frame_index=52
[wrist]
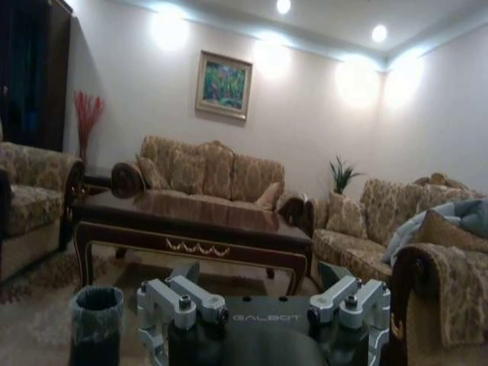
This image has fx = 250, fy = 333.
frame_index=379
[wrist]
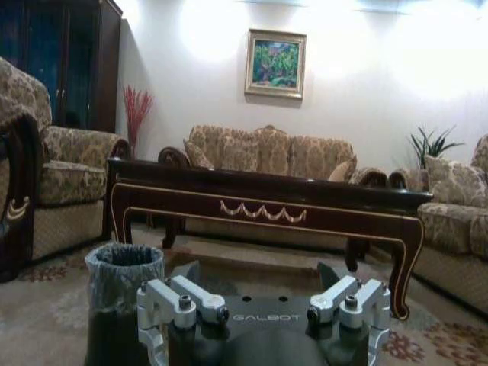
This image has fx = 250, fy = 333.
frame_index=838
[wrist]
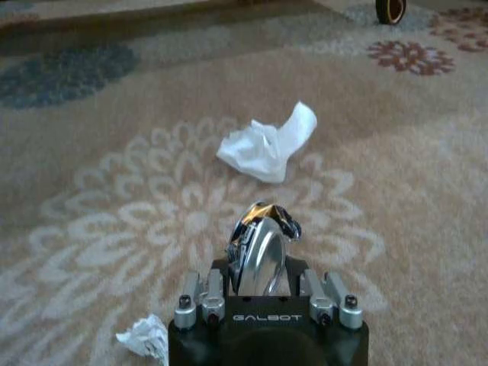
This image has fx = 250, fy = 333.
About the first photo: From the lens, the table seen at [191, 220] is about 5.8 feet away.
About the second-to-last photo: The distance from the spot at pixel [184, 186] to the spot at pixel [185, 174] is 0.2 feet.
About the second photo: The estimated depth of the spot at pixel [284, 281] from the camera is 5.3 feet.
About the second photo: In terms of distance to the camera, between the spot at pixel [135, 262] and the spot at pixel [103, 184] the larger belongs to the spot at pixel [103, 184].
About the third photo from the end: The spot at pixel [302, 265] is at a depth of 6.2 feet.
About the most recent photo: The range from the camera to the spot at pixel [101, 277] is 0.9 feet.
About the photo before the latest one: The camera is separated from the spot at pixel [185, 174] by 4.2 feet.
